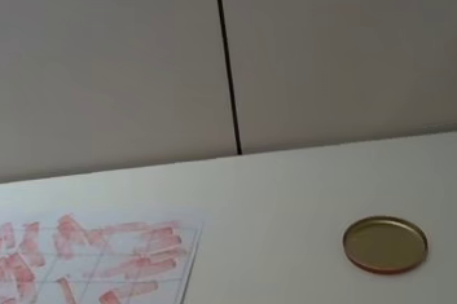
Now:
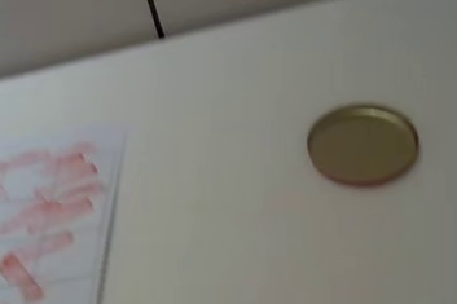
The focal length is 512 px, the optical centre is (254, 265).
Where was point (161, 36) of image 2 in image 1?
[239, 154]
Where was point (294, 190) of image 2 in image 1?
[329, 271]
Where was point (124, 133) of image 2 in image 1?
[205, 218]
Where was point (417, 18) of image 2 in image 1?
[436, 161]
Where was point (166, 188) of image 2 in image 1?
[232, 259]
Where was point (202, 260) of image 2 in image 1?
out of view
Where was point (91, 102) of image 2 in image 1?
[181, 193]
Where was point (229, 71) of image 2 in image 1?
[289, 183]
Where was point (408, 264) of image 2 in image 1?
out of view
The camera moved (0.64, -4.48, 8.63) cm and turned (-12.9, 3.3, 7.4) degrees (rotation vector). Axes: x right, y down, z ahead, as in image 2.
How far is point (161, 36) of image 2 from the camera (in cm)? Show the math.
In image 1: (239, 154)
Lens distortion: small
With the camera's turn undone = (239, 154) rotated by (12.9, -3.3, -7.4) degrees = (184, 30)
Disparity in x = 184 - 161 = 23 px
Pixels from centre = 184 - 254 = -70 px
Depth = (focal length * move right - pixels from centre * move ahead) / disparity = (512 * 0.64 - (-70) * 8.63) / 23 = (327.68 - (-604.1)) / 23 = 931.78 / 23 = 40.5 cm
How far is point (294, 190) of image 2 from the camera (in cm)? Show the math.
In image 1: (329, 271)
Lens distortion: small
With the camera's turn undone = (329, 271) rotated by (12.9, -3.3, -7.4) degrees = (293, 147)
Disparity in y = 147 - 190 = -43 px
Pixels from centre = 147 - 265 = -118 px
Depth = (focal length * move down - pixels from centre * move ahead) / disparity = (512 * (-4.48) - (-118) * 8.63) / (-43) = (-2293.76 - (-1018.34)) / (-43) = -1275.42 / (-43) = 29.7 cm
